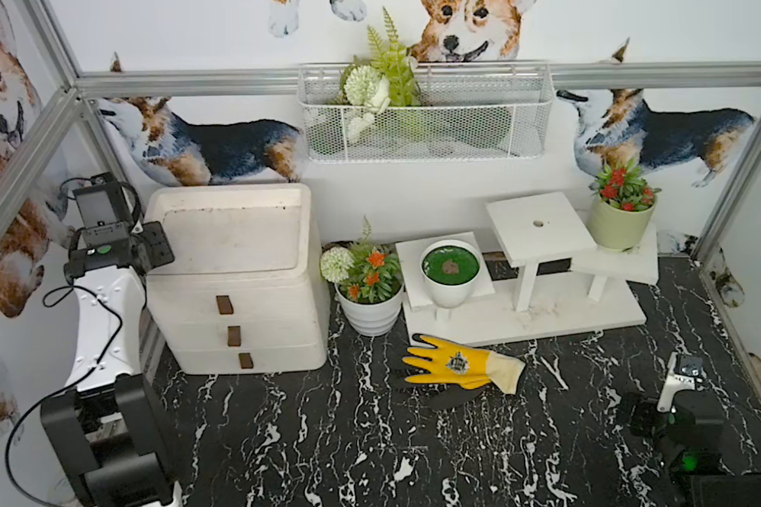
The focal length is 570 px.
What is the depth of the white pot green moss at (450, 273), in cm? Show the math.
Edges: (450, 238), (450, 308)
True size: about 11.6 cm
Apparent size = 308 - 238 = 70 px
Depth = focal length * true size / apparent size = 570 * 11.6 / 70 = 94.5 cm
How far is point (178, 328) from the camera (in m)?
0.960
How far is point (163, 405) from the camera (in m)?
1.023
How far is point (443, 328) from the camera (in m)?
1.116
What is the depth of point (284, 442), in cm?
97.1
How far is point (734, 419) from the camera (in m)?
0.996
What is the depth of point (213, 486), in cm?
92.4
